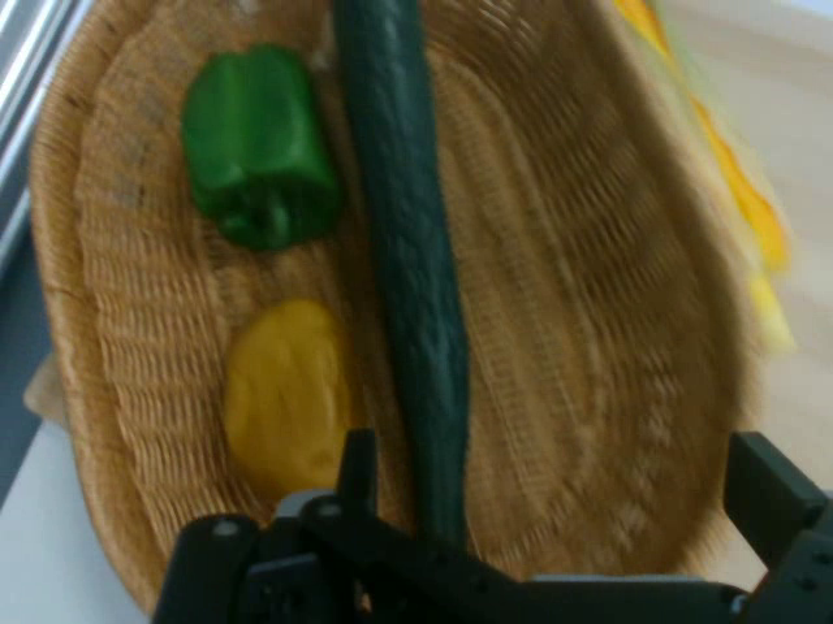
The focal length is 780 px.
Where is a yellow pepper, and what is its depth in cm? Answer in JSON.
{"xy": [288, 397], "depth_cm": 31.5}
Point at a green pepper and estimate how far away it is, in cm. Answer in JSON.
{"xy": [258, 144], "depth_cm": 33.5}
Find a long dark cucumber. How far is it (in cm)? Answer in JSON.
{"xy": [410, 248], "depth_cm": 32.4}
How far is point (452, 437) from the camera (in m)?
0.325
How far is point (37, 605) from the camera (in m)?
0.355
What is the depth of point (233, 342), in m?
0.339
